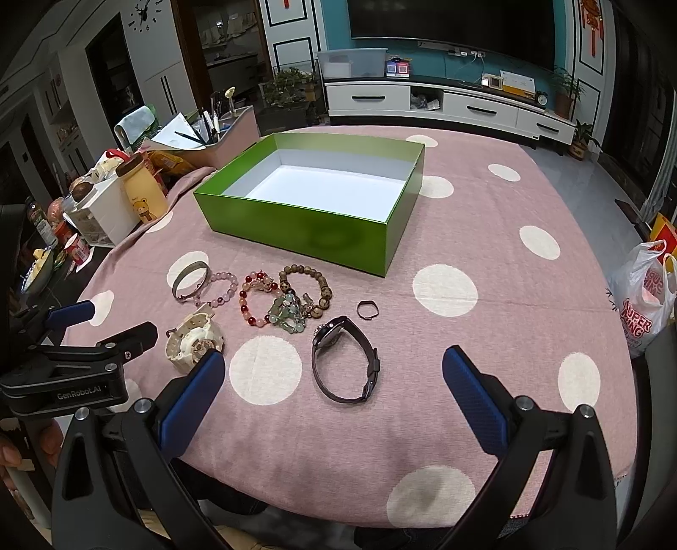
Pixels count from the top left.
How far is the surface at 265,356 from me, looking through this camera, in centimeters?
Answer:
about 23.4 centimeters
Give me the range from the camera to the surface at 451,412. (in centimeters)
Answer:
about 18.0 centimeters
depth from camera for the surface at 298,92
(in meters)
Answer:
about 1.639 meters
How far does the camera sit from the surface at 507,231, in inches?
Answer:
about 12.0 inches
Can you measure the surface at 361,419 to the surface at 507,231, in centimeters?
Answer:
about 30.6 centimeters
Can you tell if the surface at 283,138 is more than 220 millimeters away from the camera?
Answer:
yep
